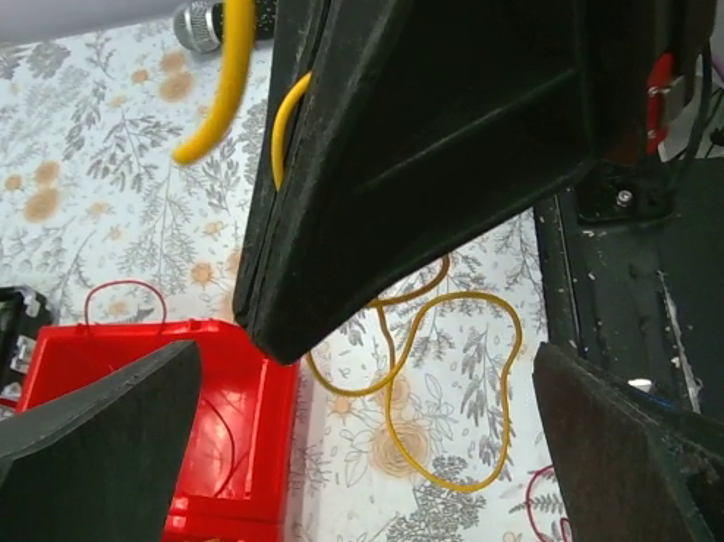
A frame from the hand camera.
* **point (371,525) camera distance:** 0.38 m.
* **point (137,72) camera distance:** 0.64 m.
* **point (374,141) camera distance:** 0.10 m.
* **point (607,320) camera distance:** 0.41 m.
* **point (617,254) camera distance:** 0.43 m.
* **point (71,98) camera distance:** 0.64 m.
